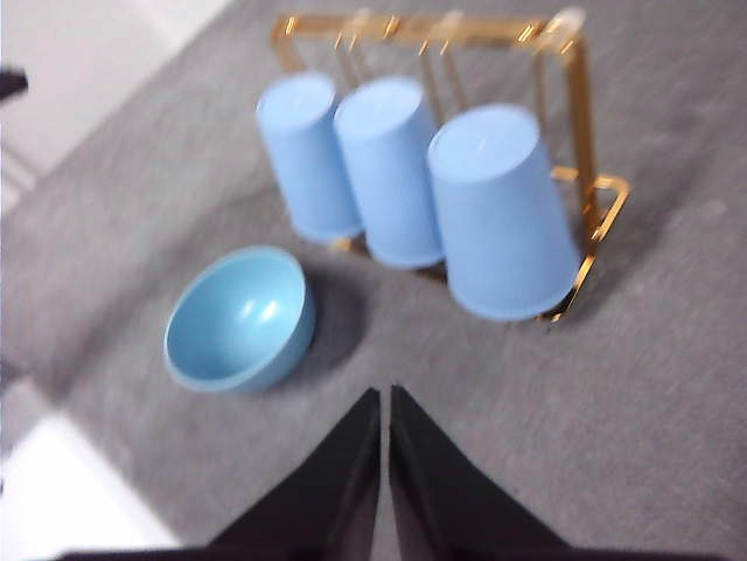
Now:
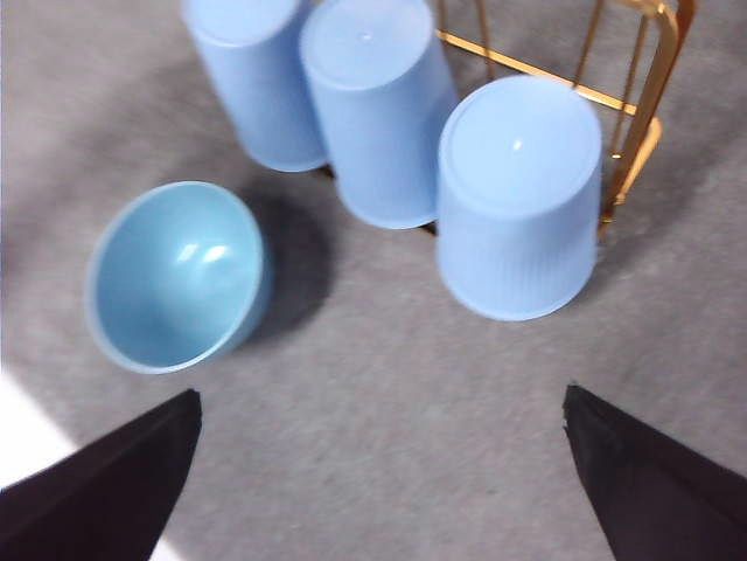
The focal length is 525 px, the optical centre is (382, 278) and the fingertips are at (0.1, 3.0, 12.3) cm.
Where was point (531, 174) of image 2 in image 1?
[493, 153]
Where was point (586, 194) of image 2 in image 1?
[534, 162]
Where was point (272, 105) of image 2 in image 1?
[318, 179]
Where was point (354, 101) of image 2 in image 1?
[371, 146]
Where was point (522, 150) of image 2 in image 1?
[485, 143]
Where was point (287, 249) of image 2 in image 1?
[328, 309]
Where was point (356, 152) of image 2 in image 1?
[376, 192]
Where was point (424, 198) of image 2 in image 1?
[433, 233]
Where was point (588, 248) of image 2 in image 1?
[566, 244]
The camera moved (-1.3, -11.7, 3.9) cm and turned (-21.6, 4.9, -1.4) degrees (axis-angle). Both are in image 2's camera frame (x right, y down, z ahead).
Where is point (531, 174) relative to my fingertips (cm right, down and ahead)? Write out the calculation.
In image 1: (493, 153)
Lens distortion: small
Corrected for the turn = (493, 153) rotated by (21.6, -4.9, 1.4) degrees = (468, -82)
Parallax in y = -82 - 174 = -256 px
Pixels from centre = -82 - 278 = -360 px
Depth = (focal length * move down - pixels from centre * move ahead) / parallax = (525 * (-11.7) - (-360) * 3.9) / (-256) = (-6142.5 - (-1404)) / (-256) = -4738.5 / (-256) = 18.5 cm
Right of the camera = (x - centre x) * depth / focal length = (531 - 382) * 18.5 / 525 = 5.3 cm
Down from the camera = (y - centre y) * depth / focal length = (174 - 278) * 18.5 / 525 = -3.7 cm
From the fingertips = (right, down, depth) - fingertips = (5.3, -3.7, 18.5) - (0.1, 3.0, 12.3) = (5.2, -6.7, 6.2) cm
Between the fingers? no
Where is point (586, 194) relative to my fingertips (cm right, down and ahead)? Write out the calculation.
In image 1: (534, 162)
Lens distortion: small
Corrected for the turn = (534, 162) rotated by (21.6, -4.9, 1.4) degrees = (514, -67)
Parallax in y = -67 - 194 = -261 px
Pixels from centre = -67 - 278 = -345 px
Depth = (focal length * move down - pixels from centre * move ahead) / parallax = (525 * (-11.7) - (-345) * 3.9) / (-261) = (-6142.5 - (-1345.5)) / (-261) = -4797 / (-261) = 18.4 cm
Right of the camera = (x - centre x) * depth / focal length = (586 - 382) * 18.4 / 525 = 7.1 cm
Down from the camera = (y - centre y) * depth / focal length = (194 - 278) * 18.4 / 525 = -2.9 cm
From the fingertips = (right, down, depth) - fingertips = (7.1, -2.9, 18.4) - (0.1, 3.0, 12.3) = (7.0, -5.9, 6.1) cm
Between the fingers? no
